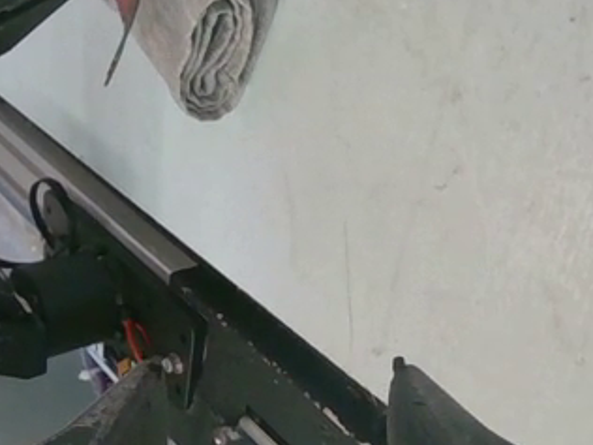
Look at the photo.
What's the distance to the spot at pixel (x=423, y=348) from the camera position? I need it in cm.
=> 35
Which is at less depth: the spot at pixel (x=134, y=207) or the spot at pixel (x=36, y=430)?
=> spot at pixel (x=134, y=207)
Estimate depth: the spot at pixel (x=550, y=79). I need it in cm.
=> 28
How far from the camera would you say the spot at pixel (x=483, y=153) is? I need it in cm.
=> 31
What's the camera's distance to the spot at pixel (x=327, y=147)? I need it in cm.
=> 37
Along the viewing direction, how far away is the spot at pixel (x=325, y=275)? I need it in cm.
=> 39
